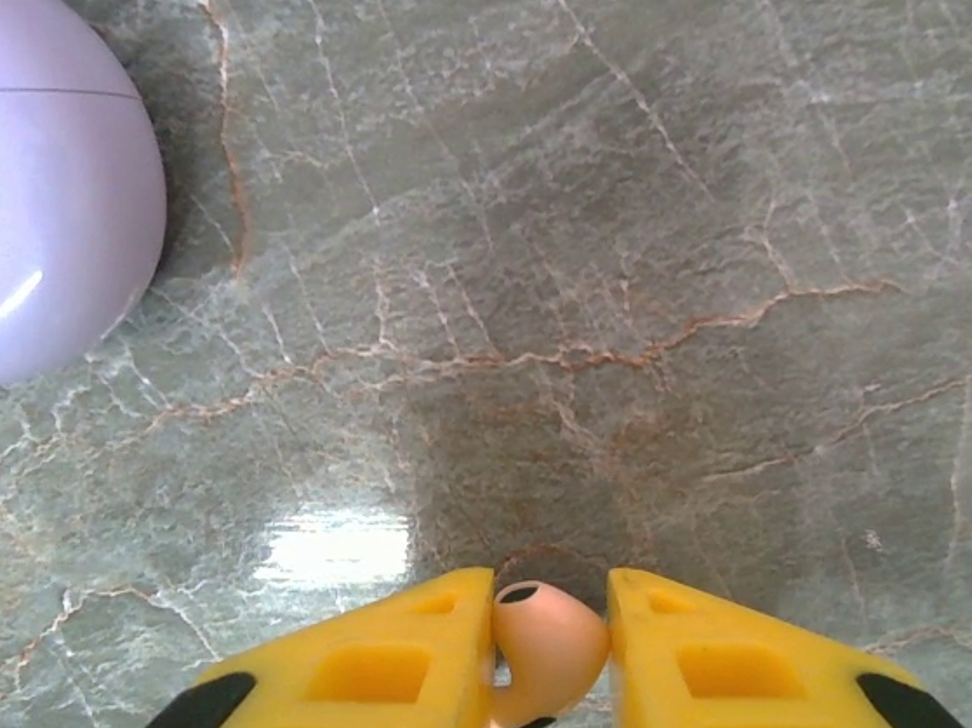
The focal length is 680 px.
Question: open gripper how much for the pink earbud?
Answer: 0.5 inches

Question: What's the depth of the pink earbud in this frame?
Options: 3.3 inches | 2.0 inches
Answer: 3.3 inches

